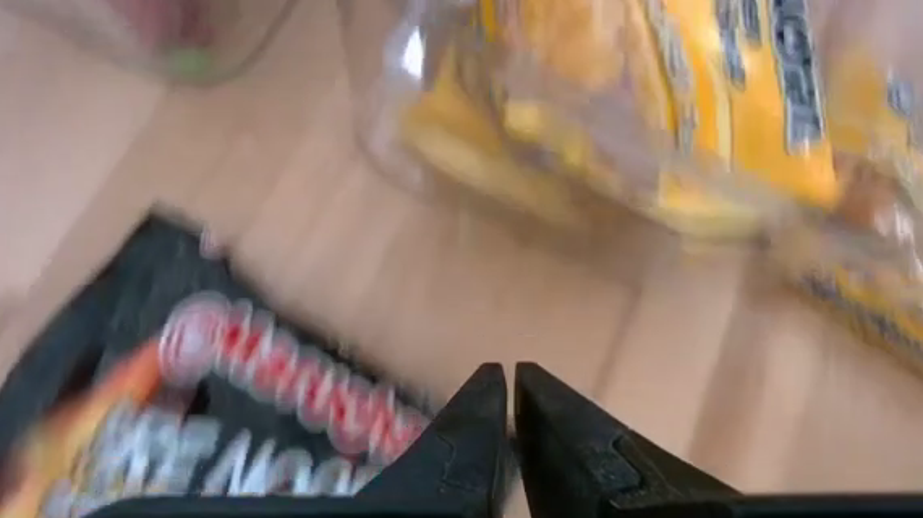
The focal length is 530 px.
(1) Tell me how much farther the gripper must advance to line up with the dark packet at [153, 411]. Use metres. Just the number.
Solution: 0.026
(2) Could you tell me how far to the left or right the dark packet at [153, 411] is from the fingers (metres)? Just the number. Use signs: + is right.
Solution: -0.095
(3) How far above or below the gripper's pointing line does the dark packet at [153, 411] sit in the in-hand camera (metres)? Just the number. Positive means up.
Solution: -0.023
